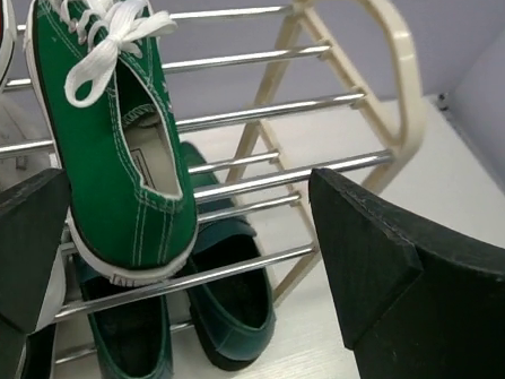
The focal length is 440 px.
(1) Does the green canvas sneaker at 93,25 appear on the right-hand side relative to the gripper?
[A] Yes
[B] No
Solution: B
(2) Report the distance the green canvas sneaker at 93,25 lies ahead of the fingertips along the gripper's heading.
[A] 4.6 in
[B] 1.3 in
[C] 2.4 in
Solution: A
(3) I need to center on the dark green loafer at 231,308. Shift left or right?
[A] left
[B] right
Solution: B
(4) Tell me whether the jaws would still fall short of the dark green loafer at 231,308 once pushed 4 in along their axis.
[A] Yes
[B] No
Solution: B
